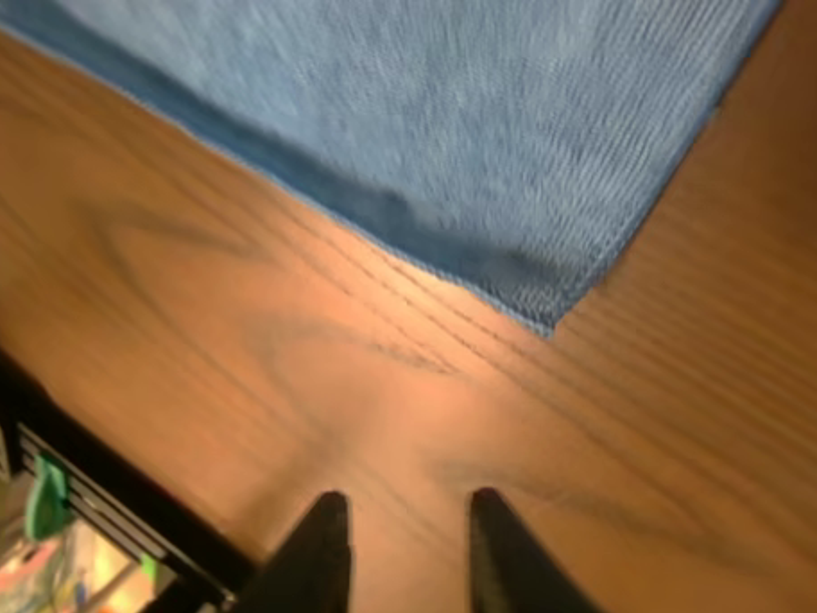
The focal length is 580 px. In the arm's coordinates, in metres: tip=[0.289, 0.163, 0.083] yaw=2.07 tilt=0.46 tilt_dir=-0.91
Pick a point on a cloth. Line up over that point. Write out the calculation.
Cloth: at (481, 124)
Going straight down, the gripper lands at: (547, 298)
Error right in the picture ≈ -0.024 m
Error up in the picture ≈ 0.046 m
Picture right, in the arm's axes = (cos(yaw), sin(yaw)) = (cos(2.07), sin(2.07)) = (-0.479, 0.878)
Picture up, in the arm's axes = (-sin(yaw), cos(yaw)) = (-0.878, -0.479)
Move = error right · picture right + error up · picture up = -0.024 · (-0.479, 0.878) + 0.046 · (-0.878, -0.479) = (-0.029, -0.043) m
New position = tip + move = (0.289, 0.163) + (-0.029, -0.043) = (0.260, 0.120) m
Length of the move = √((-0.029)² + (-0.043)²) = 0.052 m
Lined up before the move (within 0.02 m)? 0.052 ≥ 0.02, so no
